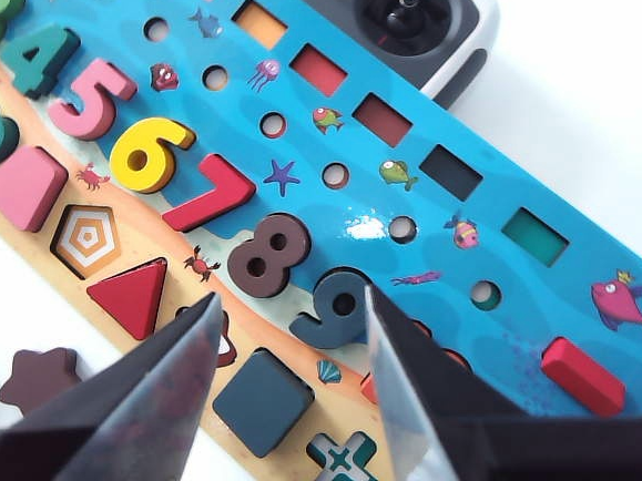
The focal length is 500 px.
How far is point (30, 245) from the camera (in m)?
0.248
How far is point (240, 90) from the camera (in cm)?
23.7
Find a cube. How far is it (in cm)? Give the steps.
Location: (263, 401)
Opposite edges: (235, 433), (290, 370)
Span in the image = sqrt((290 - 235)**2 + (433 - 370)**2) = 84 px
Physical span ~ 3.5 cm
Depth = focal length * physical span / span in the image = 500 * 3.5 / 84 = 20.8 cm
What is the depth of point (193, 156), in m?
0.237
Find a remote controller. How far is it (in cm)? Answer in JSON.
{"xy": [405, 10], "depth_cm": 25.7}
